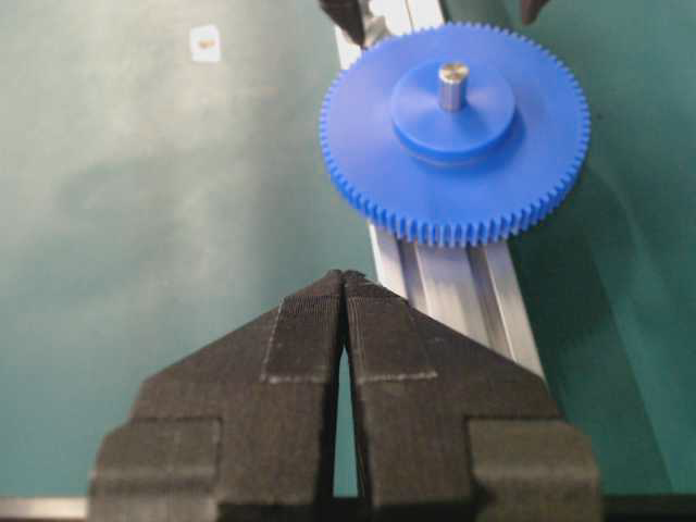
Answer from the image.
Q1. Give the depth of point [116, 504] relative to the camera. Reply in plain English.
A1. Close to 7.7 cm.

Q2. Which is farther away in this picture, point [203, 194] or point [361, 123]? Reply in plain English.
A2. Looks like point [203, 194].

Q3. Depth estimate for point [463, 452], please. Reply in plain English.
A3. 7.9 cm.

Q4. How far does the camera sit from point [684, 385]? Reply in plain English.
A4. I'd say 30.0 cm.

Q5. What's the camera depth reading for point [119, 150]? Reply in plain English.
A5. It's roughly 39.7 cm from the lens.

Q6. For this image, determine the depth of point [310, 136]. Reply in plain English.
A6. 38.6 cm from the camera.

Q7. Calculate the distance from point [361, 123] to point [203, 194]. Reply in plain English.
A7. approx 11.0 cm

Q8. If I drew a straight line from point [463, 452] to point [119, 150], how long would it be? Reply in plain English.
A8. Looks like 35.9 cm.

